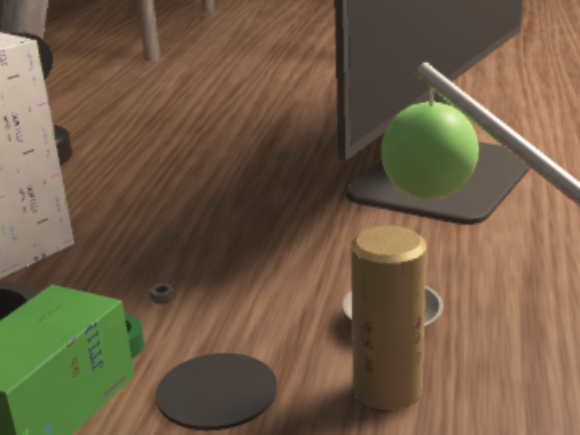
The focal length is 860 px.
Is the spot at (486,127) less than 8.7 inches out from the lens? Answer in JSON.
Answer: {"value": false}
Measure how far the can at pixel (388,317) and the coaster at pixel (216,392) are from each other. Report lengths in inches. Roughly is fine. Answer in JSON.
Answer: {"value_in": 6}
For this image, determine the depth of the spot at (357,55). Report lengths in inches. Roughly is fine. Answer in JSON.
Answer: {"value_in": 30}
How far is the coaster at pixel (216,392) from where the picture was taken in inches? Roughly is fine. Answer in JSON.
Answer: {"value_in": 26}
Report the depth value at the can at pixel (388,317). Report lengths in inches. Roughly is fine. Answer in JSON.
Answer: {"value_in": 24}
